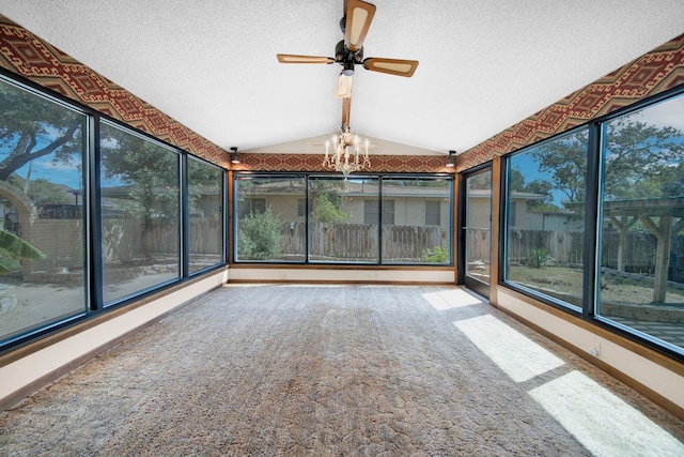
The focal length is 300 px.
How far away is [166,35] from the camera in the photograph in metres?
2.42

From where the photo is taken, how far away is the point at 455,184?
5773 mm

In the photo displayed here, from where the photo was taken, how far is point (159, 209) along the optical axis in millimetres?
3982

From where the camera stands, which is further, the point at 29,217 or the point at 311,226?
the point at 311,226

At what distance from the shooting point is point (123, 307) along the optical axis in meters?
3.07

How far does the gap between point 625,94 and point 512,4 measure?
1.22 metres

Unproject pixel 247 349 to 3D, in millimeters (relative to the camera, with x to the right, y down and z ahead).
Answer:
(-899, 1148, 2879)

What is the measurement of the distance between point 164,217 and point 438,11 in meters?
3.90

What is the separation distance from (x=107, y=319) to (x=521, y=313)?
452 cm

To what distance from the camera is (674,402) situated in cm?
197

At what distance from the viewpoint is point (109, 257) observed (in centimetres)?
305

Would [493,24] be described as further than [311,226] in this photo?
No

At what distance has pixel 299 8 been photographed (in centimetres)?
234

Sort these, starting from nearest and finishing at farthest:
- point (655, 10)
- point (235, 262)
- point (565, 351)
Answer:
point (655, 10), point (565, 351), point (235, 262)

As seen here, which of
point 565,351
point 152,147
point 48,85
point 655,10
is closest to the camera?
point 655,10

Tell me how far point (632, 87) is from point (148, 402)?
4194mm

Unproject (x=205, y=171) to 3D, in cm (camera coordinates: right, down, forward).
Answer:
(-233, -97, 519)

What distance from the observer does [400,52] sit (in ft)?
9.47

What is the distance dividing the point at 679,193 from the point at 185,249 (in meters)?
5.28

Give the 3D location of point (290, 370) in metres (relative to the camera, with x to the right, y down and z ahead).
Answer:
(-0.42, 1.16, 2.47)

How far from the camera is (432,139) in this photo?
5.15 meters

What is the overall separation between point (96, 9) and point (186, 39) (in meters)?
0.60

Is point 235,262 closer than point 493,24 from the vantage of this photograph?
No
